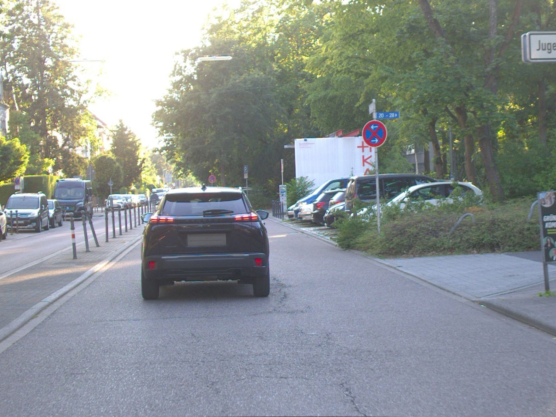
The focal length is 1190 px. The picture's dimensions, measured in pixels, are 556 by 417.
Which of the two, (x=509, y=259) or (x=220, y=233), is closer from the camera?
(x=220, y=233)

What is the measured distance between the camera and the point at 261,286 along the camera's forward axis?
53.0 ft

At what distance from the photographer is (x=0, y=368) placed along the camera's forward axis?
10.3 m

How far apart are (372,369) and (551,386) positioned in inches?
65.1

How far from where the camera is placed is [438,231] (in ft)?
80.0

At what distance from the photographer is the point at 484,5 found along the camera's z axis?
3603 centimetres

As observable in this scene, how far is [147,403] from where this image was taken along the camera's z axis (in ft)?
27.8

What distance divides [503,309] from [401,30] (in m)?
23.3

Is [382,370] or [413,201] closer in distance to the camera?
[382,370]

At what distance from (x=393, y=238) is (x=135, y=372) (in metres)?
15.6

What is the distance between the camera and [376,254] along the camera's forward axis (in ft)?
84.0

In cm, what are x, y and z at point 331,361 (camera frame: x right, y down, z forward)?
(47, 133, 1037)

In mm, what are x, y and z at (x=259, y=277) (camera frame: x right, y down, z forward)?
(-239, 901, 15578)

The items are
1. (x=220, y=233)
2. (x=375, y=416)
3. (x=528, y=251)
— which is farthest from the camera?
(x=528, y=251)

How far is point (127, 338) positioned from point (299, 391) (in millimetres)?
3704

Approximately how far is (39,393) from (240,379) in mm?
1562

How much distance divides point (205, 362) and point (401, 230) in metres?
15.2

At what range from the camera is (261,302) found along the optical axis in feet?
52.2

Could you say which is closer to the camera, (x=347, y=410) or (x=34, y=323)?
(x=347, y=410)

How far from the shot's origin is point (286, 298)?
16.4 m

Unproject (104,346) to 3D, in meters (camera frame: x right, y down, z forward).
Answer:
(-1.70, 1.34, 11.67)

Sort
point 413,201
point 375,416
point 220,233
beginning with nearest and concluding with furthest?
1. point 375,416
2. point 220,233
3. point 413,201

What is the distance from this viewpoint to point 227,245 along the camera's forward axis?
1545 centimetres
